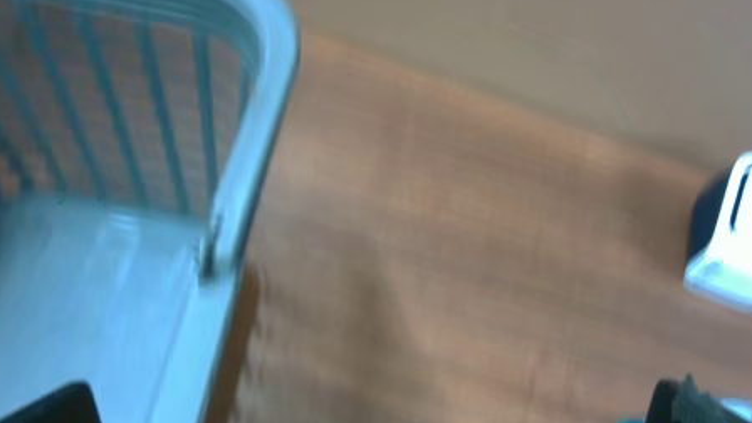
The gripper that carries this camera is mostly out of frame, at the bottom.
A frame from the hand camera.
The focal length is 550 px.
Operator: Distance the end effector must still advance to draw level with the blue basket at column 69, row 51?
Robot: 27.8 cm
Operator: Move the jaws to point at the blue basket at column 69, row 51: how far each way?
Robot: 19.1 cm to the left, 1.7 cm up
